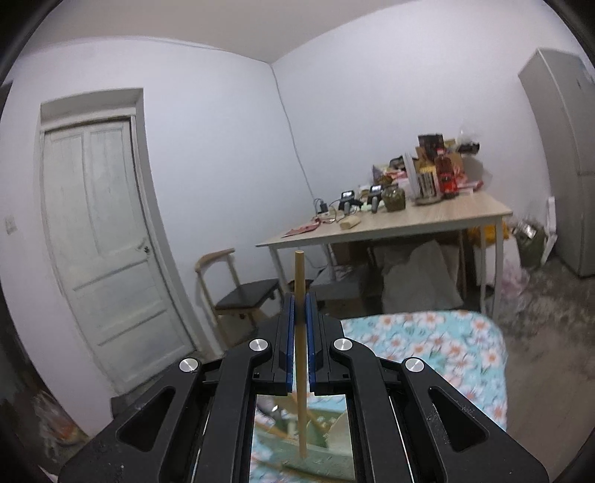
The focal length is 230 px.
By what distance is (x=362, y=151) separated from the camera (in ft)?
6.75

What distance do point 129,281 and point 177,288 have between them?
1.238ft

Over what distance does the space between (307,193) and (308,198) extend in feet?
0.23

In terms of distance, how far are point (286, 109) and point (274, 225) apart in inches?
57.24

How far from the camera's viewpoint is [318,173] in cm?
242.0

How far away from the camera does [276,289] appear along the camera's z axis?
1.60 meters

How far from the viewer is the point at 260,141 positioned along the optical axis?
2053 millimetres

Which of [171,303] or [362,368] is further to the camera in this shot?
[171,303]

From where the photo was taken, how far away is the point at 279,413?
0.929ft

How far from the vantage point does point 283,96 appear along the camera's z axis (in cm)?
233.1

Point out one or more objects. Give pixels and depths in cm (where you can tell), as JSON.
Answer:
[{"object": "single wooden chopstick", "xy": [299, 323]}, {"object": "pale green utensil holder", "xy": [320, 442]}, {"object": "floral cloth", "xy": [439, 346], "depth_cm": 43.0}]

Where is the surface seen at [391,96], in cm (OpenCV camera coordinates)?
(80.9, -137.7, 169.6)

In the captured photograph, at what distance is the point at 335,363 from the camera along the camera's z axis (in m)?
0.07

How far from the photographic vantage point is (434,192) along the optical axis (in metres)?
1.06

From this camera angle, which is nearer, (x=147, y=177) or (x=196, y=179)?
(x=147, y=177)

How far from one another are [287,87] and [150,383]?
127.28 inches

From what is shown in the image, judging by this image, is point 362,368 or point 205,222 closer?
point 362,368

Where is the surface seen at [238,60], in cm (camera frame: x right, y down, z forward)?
(-73.0, -203.9, 184.3)
